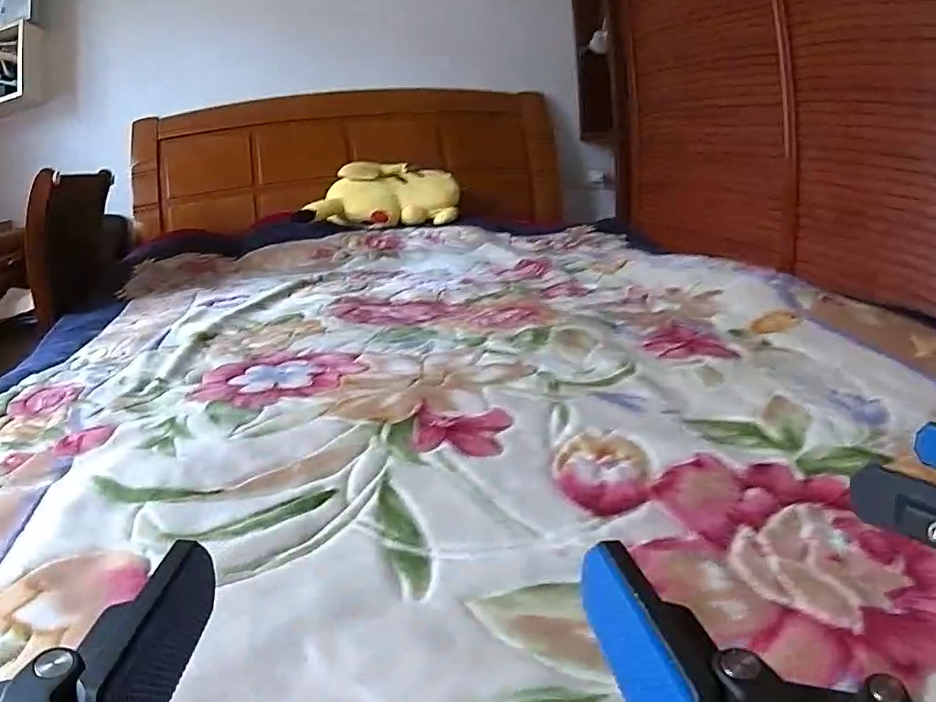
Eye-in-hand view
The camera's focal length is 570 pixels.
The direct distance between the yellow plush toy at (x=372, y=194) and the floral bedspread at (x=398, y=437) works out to four feet.
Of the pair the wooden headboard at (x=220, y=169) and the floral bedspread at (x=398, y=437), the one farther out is the wooden headboard.
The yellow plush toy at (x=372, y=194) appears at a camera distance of five feet.
